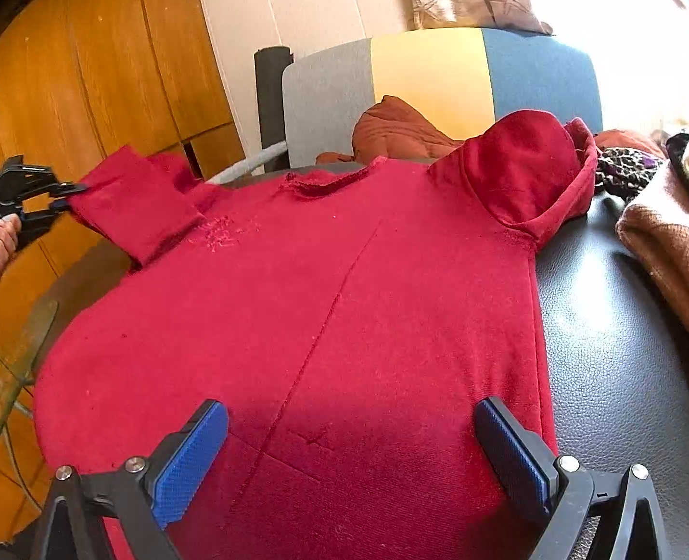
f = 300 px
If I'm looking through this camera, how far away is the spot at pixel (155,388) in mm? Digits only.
128

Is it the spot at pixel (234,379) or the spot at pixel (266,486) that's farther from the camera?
spot at pixel (234,379)

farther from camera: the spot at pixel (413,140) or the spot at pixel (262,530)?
spot at pixel (413,140)

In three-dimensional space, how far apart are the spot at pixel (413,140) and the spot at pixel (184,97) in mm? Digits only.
1159

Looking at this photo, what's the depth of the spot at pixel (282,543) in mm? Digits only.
65

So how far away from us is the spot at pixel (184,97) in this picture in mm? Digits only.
1057

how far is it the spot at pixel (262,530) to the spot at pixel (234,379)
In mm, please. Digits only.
72

